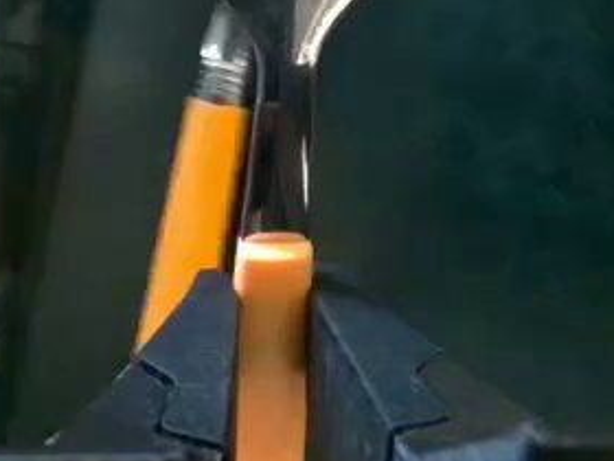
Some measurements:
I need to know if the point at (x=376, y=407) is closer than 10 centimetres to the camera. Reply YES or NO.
YES
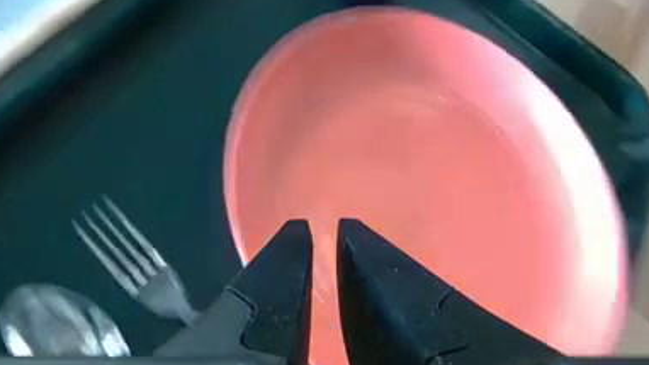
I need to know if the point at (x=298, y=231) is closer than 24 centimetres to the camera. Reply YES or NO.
YES
